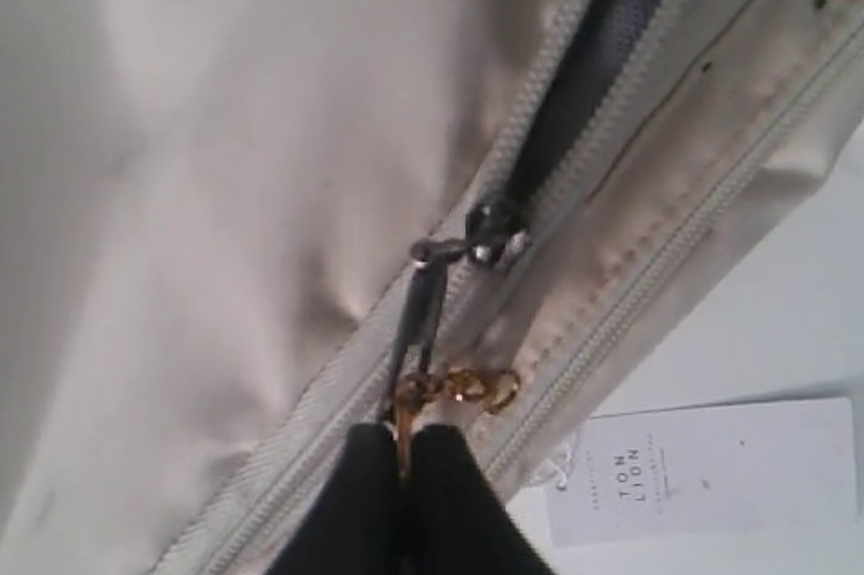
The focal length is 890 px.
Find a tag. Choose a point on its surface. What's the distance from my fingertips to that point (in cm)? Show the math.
Where the fingertips would meet: at (403, 492), depth ≈ 12.0 cm
Tag: at (746, 466), depth ≈ 31.9 cm
Forward = object depth - fingertip depth = 31.9 - 12.0 = 19.9 cm
Right of the fingertips ≈ 12.4 cm
Down from the fingertips ≈ 4.3 cm
Straight-line distance = √(forward² + right² + down²) = √(19.9² + 12.4² + 4.3²) = 23.8 cm
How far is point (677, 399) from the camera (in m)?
0.321
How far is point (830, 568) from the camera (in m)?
0.320
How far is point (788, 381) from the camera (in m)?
0.314
